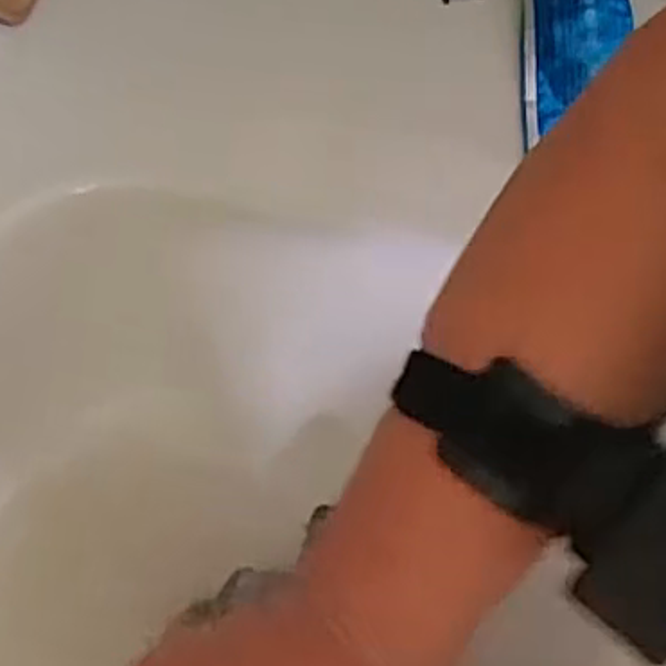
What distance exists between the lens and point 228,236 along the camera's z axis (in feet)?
1.526

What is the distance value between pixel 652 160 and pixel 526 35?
0.700ft

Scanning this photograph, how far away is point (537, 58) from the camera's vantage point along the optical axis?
1.589ft

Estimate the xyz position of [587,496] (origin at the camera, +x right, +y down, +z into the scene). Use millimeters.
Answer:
(76, 47, 314)

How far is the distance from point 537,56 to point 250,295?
7.22 inches

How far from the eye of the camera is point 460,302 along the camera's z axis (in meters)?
0.334

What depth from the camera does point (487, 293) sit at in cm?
32.3

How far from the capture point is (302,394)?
1.653 ft

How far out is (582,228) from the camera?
1.002 feet

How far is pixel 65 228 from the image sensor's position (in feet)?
1.474

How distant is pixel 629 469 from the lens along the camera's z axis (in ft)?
1.025

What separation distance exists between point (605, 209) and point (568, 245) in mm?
16

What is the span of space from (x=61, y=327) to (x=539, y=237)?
237 millimetres

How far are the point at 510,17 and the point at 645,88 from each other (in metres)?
0.219

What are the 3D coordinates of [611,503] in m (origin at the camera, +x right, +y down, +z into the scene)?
(0.083, 0.049, 0.314)

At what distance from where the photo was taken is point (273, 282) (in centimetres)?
47.9

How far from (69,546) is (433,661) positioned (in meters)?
0.228

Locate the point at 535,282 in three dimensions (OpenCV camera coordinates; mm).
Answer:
(62, -16, 308)
